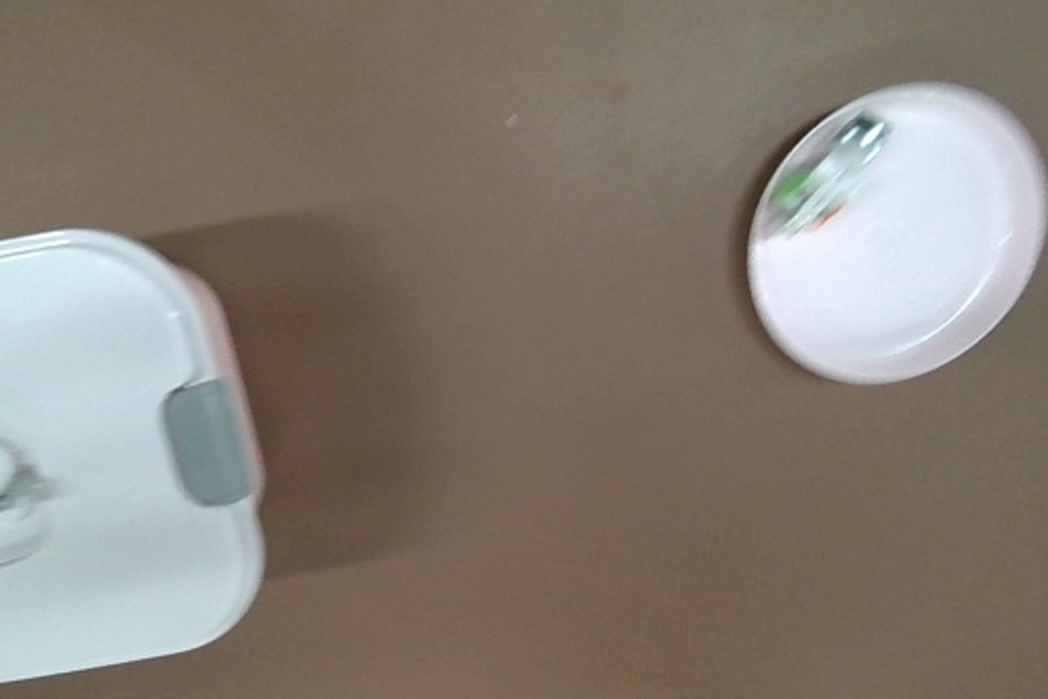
The real-world width of the pink plate at <900, 234> is close to 8 inches.
The pink plate at <900, 234> sits 20 inches from the camera.
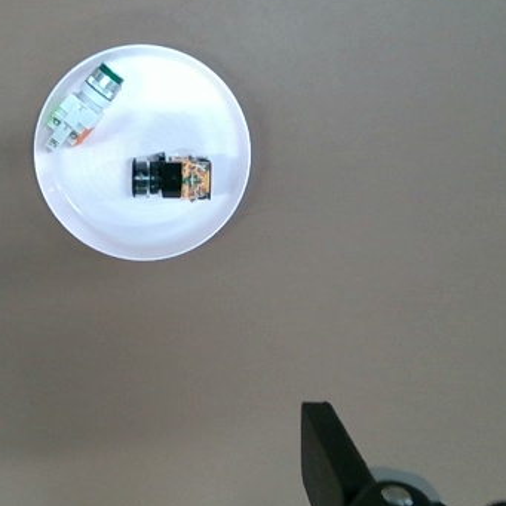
The pink plate at <144, 236> sits 20 inches from the camera.
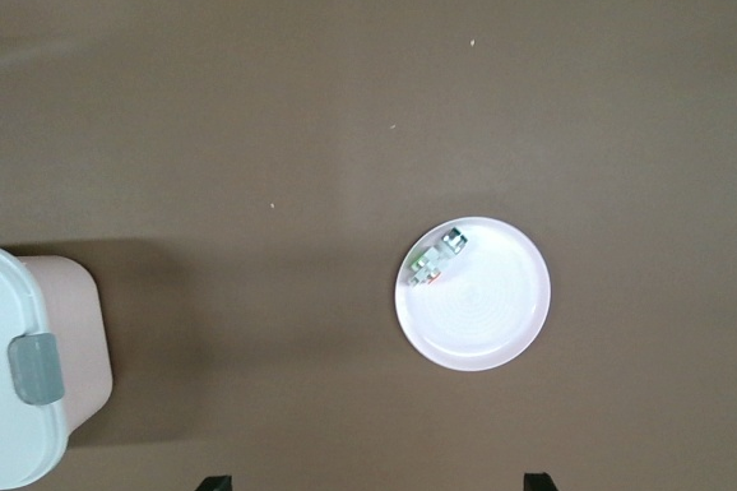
The pink plate at <473, 292> sits 24 inches from the camera.
